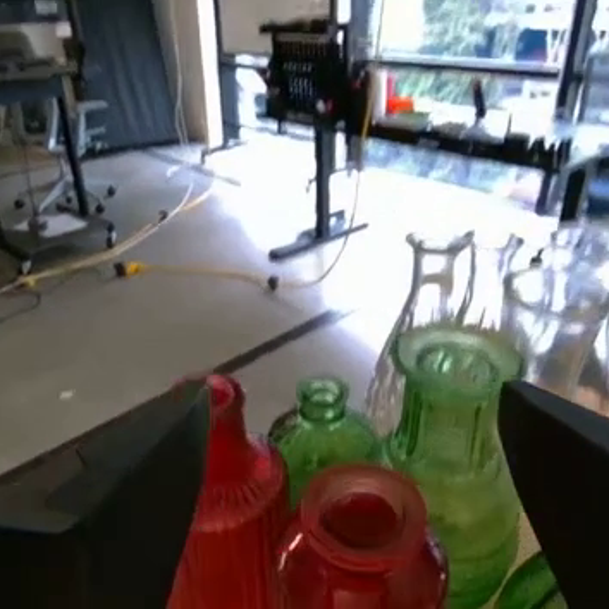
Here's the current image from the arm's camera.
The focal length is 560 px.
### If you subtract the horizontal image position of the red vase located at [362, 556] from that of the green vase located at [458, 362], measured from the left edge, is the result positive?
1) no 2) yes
2

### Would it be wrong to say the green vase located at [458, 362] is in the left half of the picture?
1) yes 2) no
1

